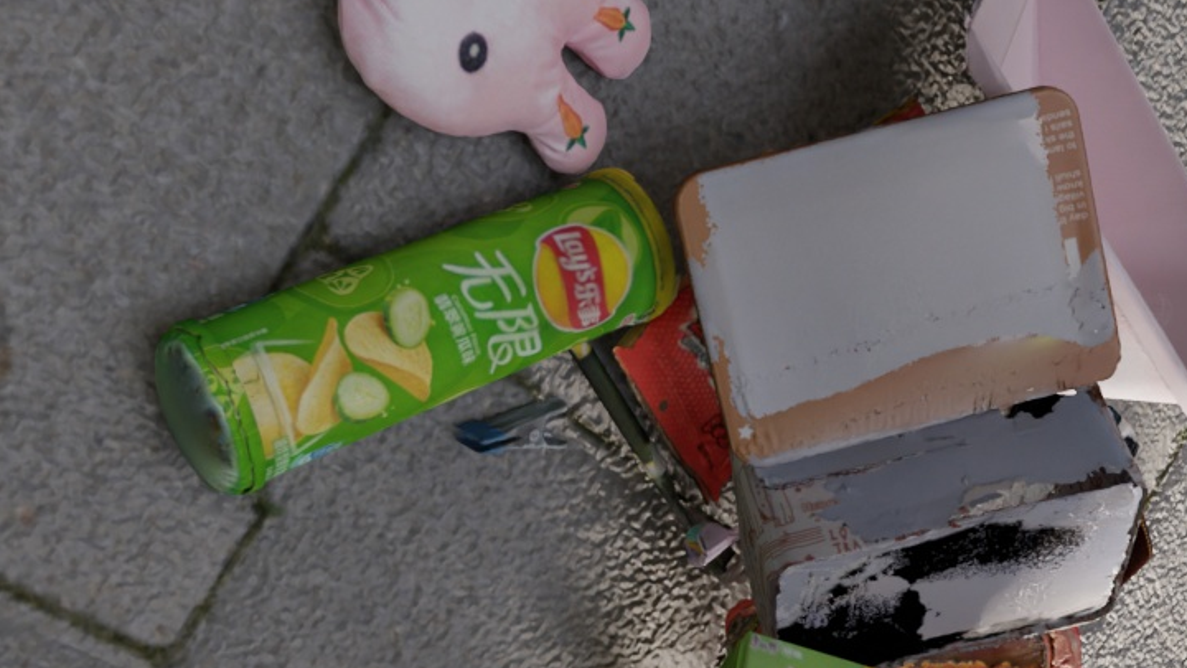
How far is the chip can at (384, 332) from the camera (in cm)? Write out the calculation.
Edges: (165, 424), (671, 242)
Real size across the line of sight ≈ 22.4 cm
Apparent size = √((671 - 165)² + (424 - 242)²) = 538 px
Focal length ≈ 1510 px
Distance from the camera = focal length · real size / apparent size = 1510 · 22.4 / 538 = 62.9 cm
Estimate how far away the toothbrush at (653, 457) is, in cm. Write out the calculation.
Edges: (594, 343), (725, 570)
Real size across the line of sight ≈ 13.1 cm
Apparent size = √((725 - 594)² + (570 - 343)²) = 262 px
Distance from the camera = focal length · real size / apparent size = 1510 · 13.1 / 262 = 75.5 cm
